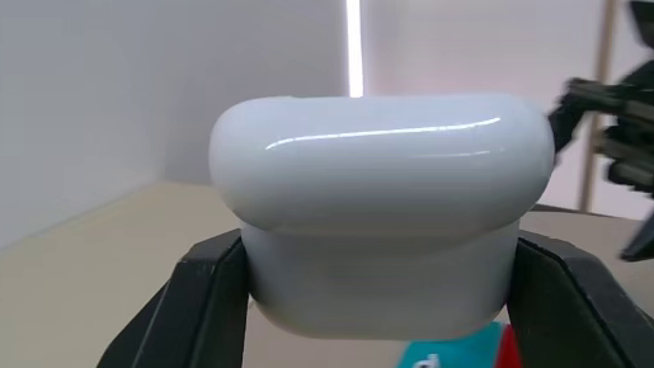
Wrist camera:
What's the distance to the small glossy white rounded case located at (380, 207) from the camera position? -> I'd say 7.5 cm.
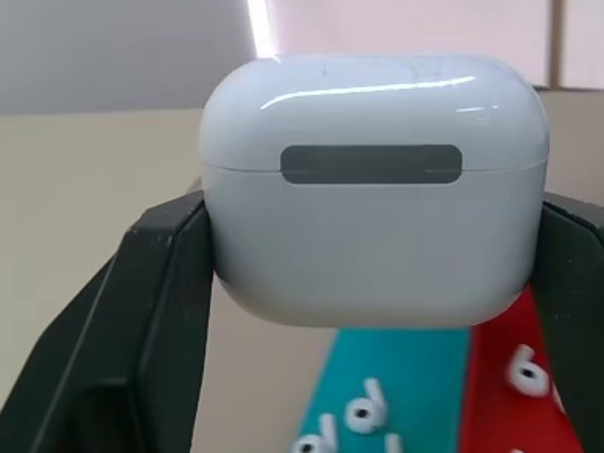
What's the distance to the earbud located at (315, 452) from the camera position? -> I'd say 24.8 cm.
